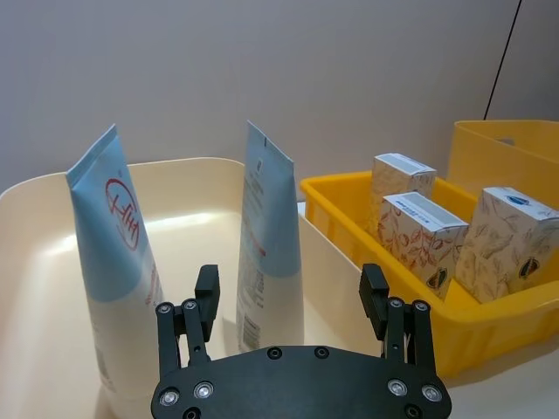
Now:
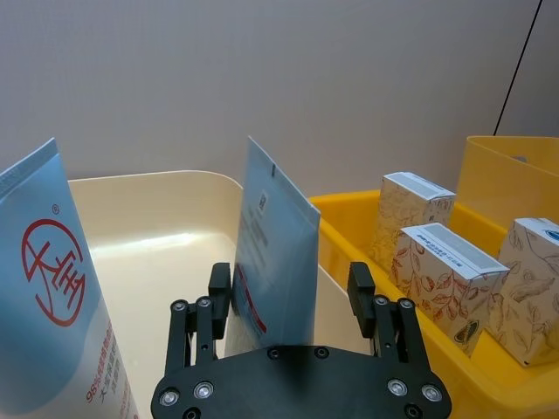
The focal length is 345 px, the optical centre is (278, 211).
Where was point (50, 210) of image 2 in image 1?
[117, 173]
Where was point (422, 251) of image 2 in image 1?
[399, 213]
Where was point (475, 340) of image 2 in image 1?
[446, 286]
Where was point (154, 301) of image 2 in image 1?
[178, 267]
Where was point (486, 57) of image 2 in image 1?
[472, 47]
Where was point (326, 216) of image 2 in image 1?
[324, 192]
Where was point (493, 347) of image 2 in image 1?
[468, 299]
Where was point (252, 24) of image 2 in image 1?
[256, 28]
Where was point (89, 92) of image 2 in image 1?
[119, 91]
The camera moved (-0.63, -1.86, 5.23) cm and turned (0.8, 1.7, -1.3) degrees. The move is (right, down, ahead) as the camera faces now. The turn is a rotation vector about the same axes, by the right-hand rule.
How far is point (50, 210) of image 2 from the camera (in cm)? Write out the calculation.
Same point in image 1: (117, 173)
Lens distortion: small
Corrected for the turn = (117, 173) rotated by (-0.8, -1.7, 1.3) degrees = (105, 174)
Parallax in x = 105 - 50 = 55 px
Pixels from centre = 105 - 278 = -173 px
Depth = (focal length * move right - pixels from centre * move ahead) / parallax = (345 * (-0.63) - (-173) * 5.23) / 55 = (-217.35 - (-904.79)) / 55 = 687.44 / 55 = 12.5 cm
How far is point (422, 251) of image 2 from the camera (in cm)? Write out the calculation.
Same point in image 1: (399, 213)
Lens distortion: small
Corrected for the turn = (399, 213) rotated by (-0.8, -1.7, 1.3) degrees = (388, 220)
Parallax in x = 388 - 422 = -34 px
Pixels from centre = 388 - 278 = 110 px
Depth = (focal length * move right - pixels from centre * move ahead) / parallax = (345 * (-0.63) - 110 * 5.23) / (-34) = (-217.35 - 575.3) / (-34) = -792.65 / (-34) = 23.3 cm
